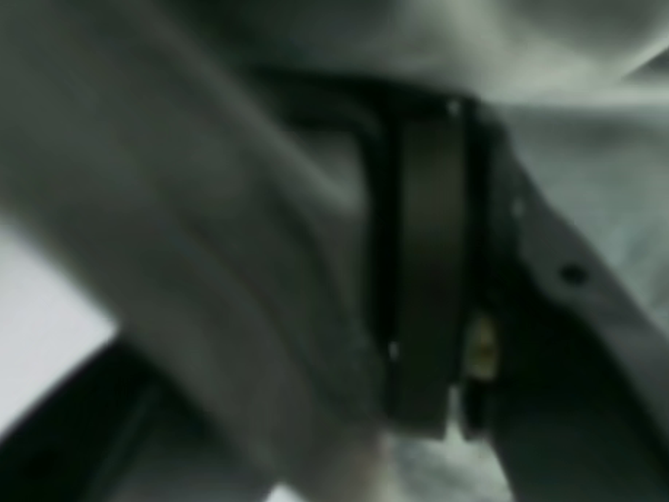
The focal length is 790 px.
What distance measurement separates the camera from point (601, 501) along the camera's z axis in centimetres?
7.4

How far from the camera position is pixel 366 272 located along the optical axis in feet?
0.327

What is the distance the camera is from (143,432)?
2.79 inches

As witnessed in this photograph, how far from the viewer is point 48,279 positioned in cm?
11.8
